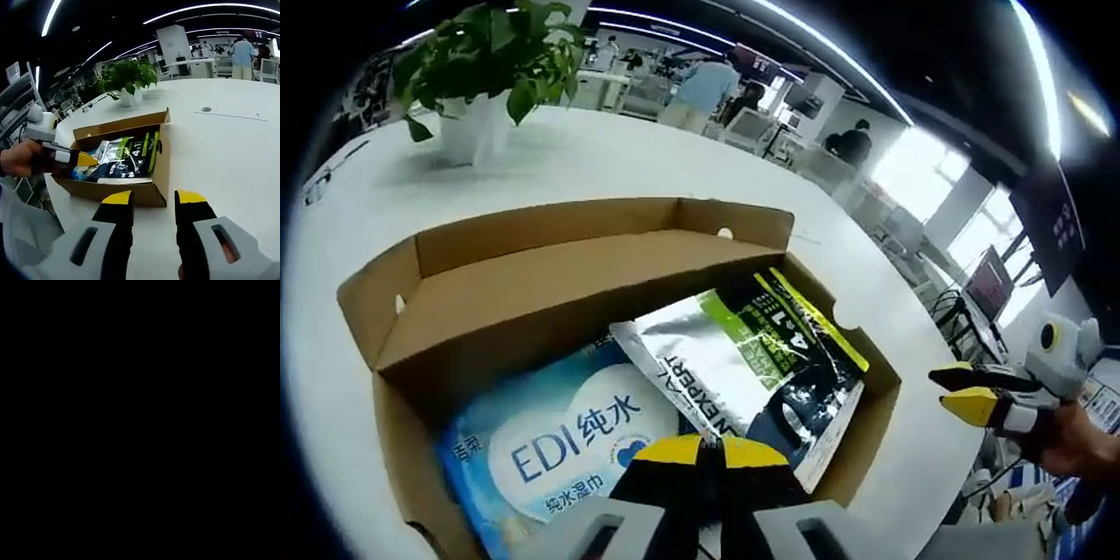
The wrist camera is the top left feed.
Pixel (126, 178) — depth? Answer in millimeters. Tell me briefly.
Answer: 207 mm or so.
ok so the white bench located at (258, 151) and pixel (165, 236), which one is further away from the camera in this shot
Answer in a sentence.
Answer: The white bench located at (258, 151) is farther.
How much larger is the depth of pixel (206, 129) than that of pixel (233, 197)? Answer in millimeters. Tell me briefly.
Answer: About 174 mm.
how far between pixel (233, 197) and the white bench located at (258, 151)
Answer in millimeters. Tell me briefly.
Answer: Roughly 144 mm.
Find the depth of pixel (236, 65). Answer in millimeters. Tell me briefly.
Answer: Close to 1310 mm.
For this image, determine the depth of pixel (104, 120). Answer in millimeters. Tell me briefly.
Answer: 689 mm, roughly.
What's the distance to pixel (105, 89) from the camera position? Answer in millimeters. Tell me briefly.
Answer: 627 mm from the camera.
